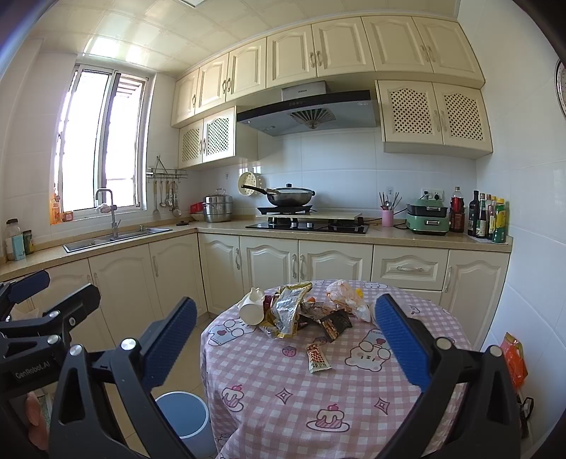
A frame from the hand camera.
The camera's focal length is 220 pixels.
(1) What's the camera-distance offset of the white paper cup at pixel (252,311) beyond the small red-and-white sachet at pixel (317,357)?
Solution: Compared with the small red-and-white sachet at pixel (317,357), the white paper cup at pixel (252,311) is farther from the lens by 10 cm.
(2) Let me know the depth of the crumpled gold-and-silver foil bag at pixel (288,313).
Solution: The distance between the lens and the crumpled gold-and-silver foil bag at pixel (288,313) is 39 cm.
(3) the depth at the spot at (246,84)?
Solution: Measured from the camera, the spot at (246,84) is 131 cm away.
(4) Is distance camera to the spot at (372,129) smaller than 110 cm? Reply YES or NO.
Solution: NO
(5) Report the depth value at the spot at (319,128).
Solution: The photo places the spot at (319,128) at a depth of 153 cm.
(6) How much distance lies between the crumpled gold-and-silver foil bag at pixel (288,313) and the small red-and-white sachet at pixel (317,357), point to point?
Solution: Between the crumpled gold-and-silver foil bag at pixel (288,313) and the small red-and-white sachet at pixel (317,357), the distance is 10 cm.
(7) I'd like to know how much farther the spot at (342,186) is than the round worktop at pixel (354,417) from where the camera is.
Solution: The depth offset of the spot at (342,186) relative to the round worktop at pixel (354,417) is 137 cm.
